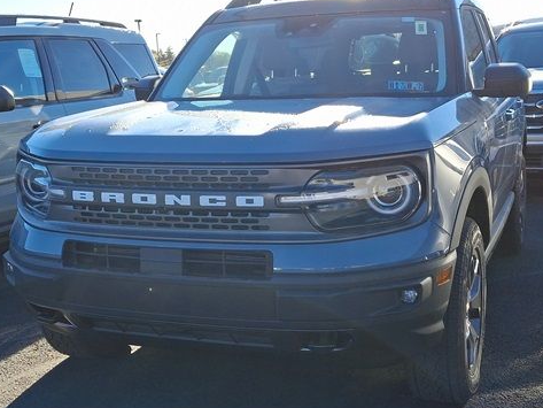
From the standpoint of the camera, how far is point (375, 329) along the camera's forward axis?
2824 mm

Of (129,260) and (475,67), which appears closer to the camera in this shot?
(129,260)

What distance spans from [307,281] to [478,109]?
1.73 meters

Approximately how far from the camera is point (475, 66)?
177 inches

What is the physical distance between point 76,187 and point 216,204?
0.66m

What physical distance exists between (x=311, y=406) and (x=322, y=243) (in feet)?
3.44

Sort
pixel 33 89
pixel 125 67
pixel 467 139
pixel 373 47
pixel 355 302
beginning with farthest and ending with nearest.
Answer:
pixel 125 67 > pixel 33 89 > pixel 373 47 > pixel 467 139 > pixel 355 302

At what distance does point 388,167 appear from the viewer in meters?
2.86

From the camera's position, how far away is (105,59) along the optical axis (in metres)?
6.83

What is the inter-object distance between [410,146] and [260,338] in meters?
0.93

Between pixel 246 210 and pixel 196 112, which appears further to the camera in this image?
pixel 196 112

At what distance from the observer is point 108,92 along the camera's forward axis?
672 centimetres

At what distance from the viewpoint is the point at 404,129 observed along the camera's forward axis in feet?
9.71

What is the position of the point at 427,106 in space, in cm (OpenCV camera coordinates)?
(71, -44, 346)

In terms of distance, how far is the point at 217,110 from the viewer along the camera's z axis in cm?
368

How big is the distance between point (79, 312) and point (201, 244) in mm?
625

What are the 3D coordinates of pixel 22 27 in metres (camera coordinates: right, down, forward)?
(-1.98, -1.40, 5.93)

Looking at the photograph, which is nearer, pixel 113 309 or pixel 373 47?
pixel 113 309

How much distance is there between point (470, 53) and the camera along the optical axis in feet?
14.3

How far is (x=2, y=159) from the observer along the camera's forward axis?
5.43 meters

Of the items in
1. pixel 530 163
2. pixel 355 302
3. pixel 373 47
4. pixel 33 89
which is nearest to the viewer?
pixel 355 302

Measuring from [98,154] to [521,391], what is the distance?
2251mm

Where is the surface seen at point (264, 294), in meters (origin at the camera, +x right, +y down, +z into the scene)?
(-0.03, 0.33, 2.79)
